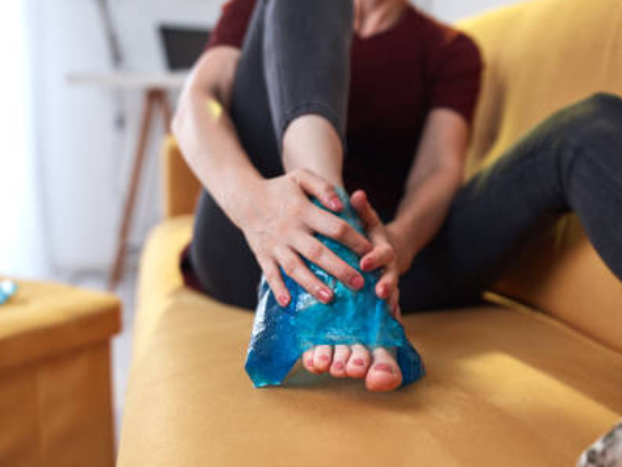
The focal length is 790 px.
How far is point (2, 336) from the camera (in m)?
1.111
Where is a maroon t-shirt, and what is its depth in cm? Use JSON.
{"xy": [381, 96], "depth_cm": 128.2}
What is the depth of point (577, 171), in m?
0.941
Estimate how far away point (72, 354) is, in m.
1.236
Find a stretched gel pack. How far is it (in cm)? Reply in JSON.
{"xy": [325, 320], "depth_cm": 83.0}
